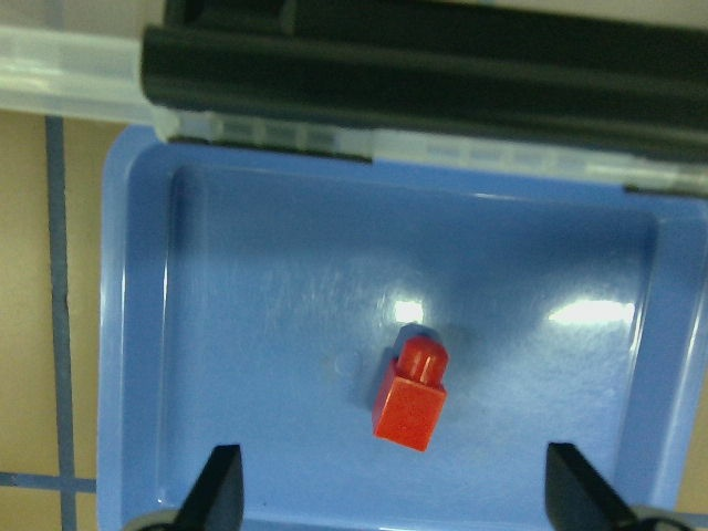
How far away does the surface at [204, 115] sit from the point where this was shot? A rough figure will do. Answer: Around 12 centimeters.
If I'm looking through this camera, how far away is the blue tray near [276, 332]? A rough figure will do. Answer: Around 31 centimeters.
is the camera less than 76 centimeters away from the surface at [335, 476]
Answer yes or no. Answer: Yes.
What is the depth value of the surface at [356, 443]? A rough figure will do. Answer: Around 32 centimeters.
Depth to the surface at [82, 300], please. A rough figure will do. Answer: Around 30 centimeters.
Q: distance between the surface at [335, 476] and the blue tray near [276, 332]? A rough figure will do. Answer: Around 10 centimeters.
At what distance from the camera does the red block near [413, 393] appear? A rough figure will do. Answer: Around 28 centimeters.
